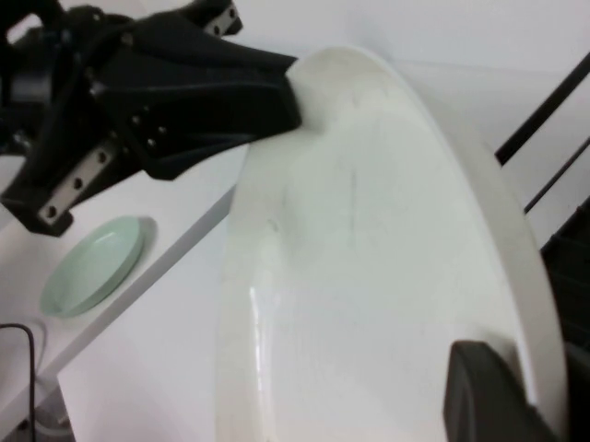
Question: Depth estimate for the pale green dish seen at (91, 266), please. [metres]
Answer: Roughly 0.760 m.

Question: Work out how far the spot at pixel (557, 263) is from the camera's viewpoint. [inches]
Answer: It's 15.6 in away.

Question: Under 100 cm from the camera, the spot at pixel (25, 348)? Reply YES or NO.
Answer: YES

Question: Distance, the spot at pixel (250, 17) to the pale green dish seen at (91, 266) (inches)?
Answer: Roughly 17.1 in in a straight line.

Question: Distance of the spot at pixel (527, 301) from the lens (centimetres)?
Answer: 9.6 cm or so.

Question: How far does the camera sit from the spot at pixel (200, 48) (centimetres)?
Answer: Looks like 19.4 cm.

